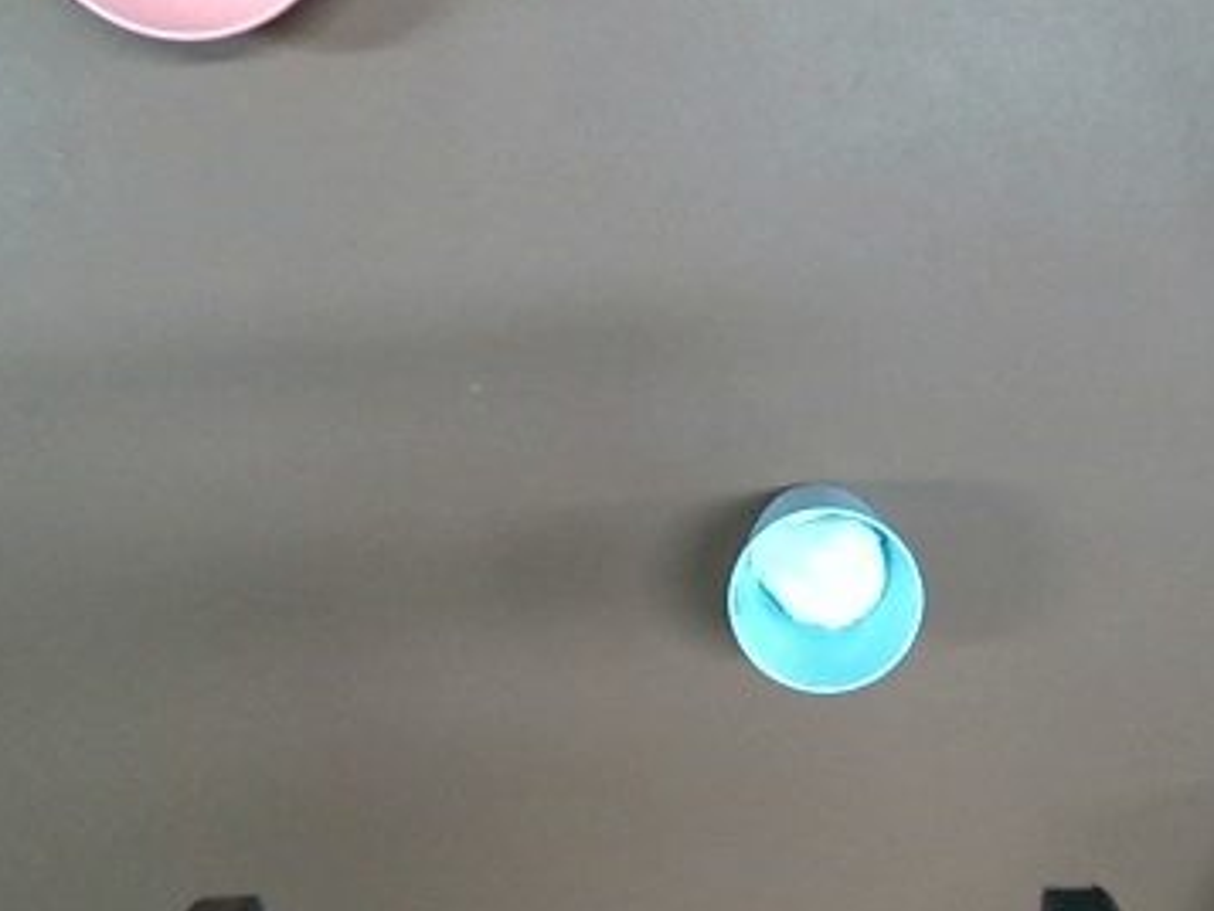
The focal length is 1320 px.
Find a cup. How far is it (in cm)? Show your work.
Position in the image: (817, 528)
Edge pixels: (754, 662), (889, 528)
Size in pixels = sqrt((889 - 754)^2 + (662 - 528)^2) = 190 px
Physical size ≈ 8.2 cm
Depth = focal length * physical size / size in pixels = 1320 * 8.2 / 190 = 57.0 cm
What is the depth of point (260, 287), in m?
0.580
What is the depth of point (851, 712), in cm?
61.6
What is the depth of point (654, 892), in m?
0.637
